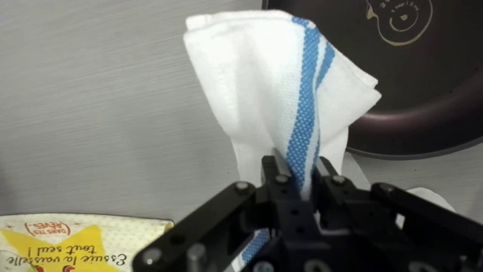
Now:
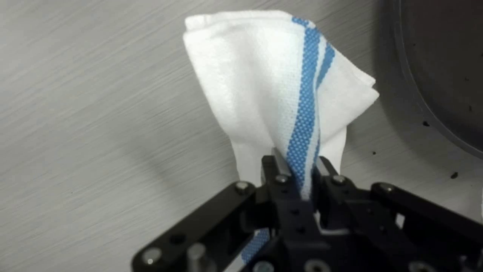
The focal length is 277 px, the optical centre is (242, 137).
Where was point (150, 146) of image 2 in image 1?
[96, 63]
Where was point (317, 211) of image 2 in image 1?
on the gripper
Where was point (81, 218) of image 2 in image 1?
[38, 106]
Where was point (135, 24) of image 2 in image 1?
out of view
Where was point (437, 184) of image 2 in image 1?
hidden
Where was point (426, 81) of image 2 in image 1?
hidden
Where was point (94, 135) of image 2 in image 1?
[55, 44]
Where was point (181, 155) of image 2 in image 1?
[118, 78]
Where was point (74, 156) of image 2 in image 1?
[37, 56]
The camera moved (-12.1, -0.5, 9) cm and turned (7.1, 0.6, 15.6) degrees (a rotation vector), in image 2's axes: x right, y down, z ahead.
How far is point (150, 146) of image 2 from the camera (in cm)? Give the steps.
In image 1: (96, 63)
Lens distortion: small
Corrected for the turn = (96, 63) rotated by (-7.1, -0.6, -15.6) degrees = (85, 140)
Parallax in x = 85 − 150 = -65 px
Pixels from centre = 85 − 242 = -157 px
Depth = (focal length × move right − pixels from centre × move ahead) ÷ parallax = (277 × (-12.1) − (-157) × 9) ÷ (-65) = (-3351.7 − (-1413)) ÷ (-65) = -1938.7 ÷ (-65) = 29.8 cm
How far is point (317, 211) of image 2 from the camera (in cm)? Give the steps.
In image 1: it moves with the camera, so can't triangulate
Estimated depth ≈ 13.7 cm
